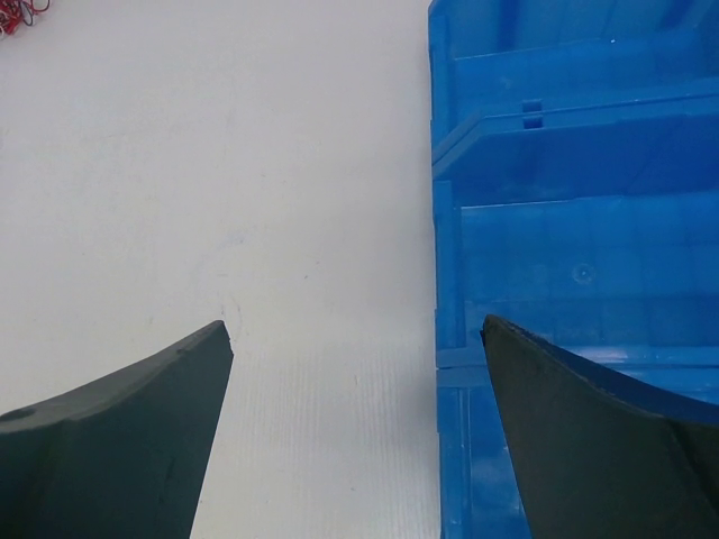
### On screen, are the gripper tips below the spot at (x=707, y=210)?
Yes

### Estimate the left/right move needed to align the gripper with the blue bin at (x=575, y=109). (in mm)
Right: 131 mm

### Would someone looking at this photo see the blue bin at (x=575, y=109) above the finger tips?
Yes

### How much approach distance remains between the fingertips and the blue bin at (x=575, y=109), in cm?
Roughly 16.2 cm

